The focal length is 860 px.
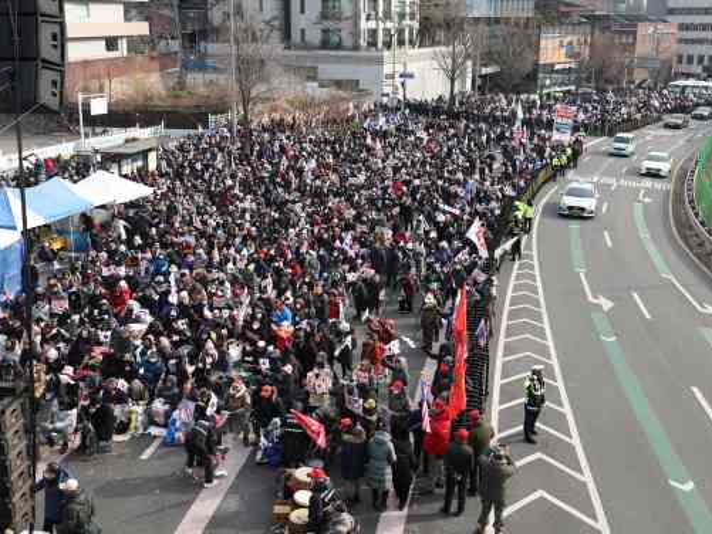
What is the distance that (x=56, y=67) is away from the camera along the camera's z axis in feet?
37.1

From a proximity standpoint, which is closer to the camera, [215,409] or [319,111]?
[215,409]

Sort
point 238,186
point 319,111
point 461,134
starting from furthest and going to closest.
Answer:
1. point 319,111
2. point 461,134
3. point 238,186

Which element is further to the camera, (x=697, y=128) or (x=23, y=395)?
(x=697, y=128)

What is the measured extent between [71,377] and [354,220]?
1186cm

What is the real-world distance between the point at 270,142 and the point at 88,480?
26.6 m

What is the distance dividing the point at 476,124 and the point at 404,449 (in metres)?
40.4

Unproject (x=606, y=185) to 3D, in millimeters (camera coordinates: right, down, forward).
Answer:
(11875, -3881, 41067)

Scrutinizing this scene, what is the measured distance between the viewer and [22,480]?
10006 millimetres

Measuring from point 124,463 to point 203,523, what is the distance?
2.30m

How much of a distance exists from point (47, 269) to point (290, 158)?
13.4 meters

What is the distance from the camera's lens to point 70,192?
2199cm

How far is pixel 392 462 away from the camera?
39.2 feet

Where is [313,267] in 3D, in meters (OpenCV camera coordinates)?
(-1.01, 0.02, 20.46)

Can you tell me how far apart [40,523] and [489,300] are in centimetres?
1019

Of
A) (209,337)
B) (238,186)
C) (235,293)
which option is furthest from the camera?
(238,186)

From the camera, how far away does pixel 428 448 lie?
42.0 feet

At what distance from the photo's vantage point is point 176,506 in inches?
485

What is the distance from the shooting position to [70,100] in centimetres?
5767

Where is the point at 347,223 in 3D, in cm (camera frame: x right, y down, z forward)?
(-24, -122, 2434)

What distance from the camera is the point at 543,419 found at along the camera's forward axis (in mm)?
15302

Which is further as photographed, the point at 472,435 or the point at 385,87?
the point at 385,87

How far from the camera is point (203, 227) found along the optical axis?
76.9 ft
